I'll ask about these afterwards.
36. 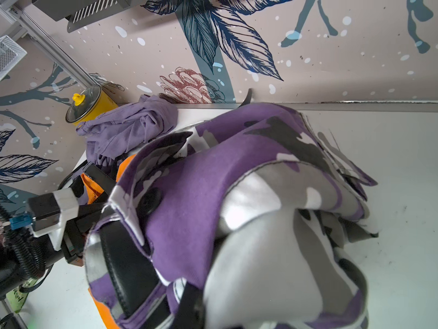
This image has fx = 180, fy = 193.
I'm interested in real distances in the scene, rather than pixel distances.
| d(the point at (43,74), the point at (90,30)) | 10.8 in |
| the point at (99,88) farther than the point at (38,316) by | 7.6 in |
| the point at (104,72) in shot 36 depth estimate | 27.1 in |
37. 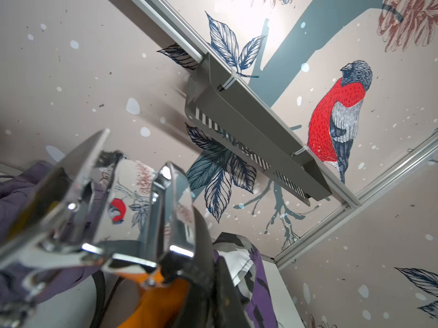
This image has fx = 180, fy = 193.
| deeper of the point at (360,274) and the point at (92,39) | The point at (360,274) |
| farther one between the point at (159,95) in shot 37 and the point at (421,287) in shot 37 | The point at (421,287) in shot 37 |
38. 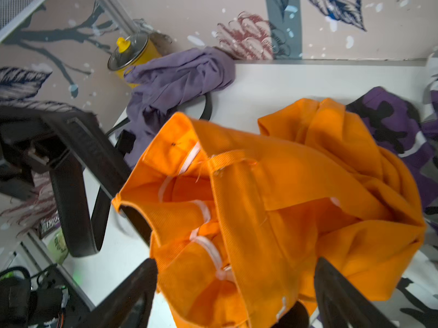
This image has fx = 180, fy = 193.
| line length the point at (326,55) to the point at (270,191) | 19.6 in |
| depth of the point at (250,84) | 20.7 in |
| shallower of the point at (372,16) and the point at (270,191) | The point at (270,191) |
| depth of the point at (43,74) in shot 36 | 24.7 in |
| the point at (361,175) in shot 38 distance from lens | 8.8 in |
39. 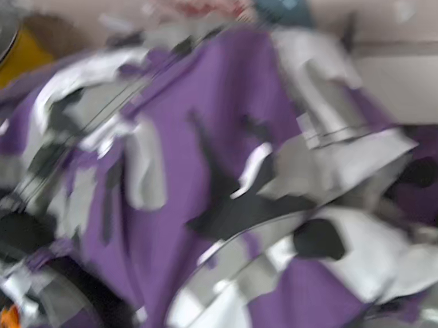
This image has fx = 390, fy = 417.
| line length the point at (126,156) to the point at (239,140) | 3.2 in |
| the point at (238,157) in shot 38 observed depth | 5.7 in |
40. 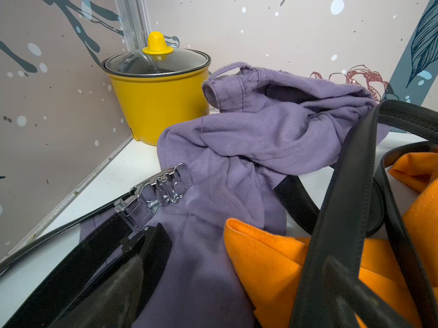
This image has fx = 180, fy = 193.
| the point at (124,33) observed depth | 15.5 in |
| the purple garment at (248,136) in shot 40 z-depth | 8.7 in |
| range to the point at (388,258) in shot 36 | 12.0 in |
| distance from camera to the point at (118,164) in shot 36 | 23.1 in |
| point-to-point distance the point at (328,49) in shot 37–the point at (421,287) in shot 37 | 26.9 in |
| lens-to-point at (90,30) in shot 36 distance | 21.2 in |
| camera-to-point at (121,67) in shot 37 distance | 13.8 in |
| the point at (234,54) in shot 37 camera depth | 15.6 in |
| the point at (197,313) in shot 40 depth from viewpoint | 5.9 in |
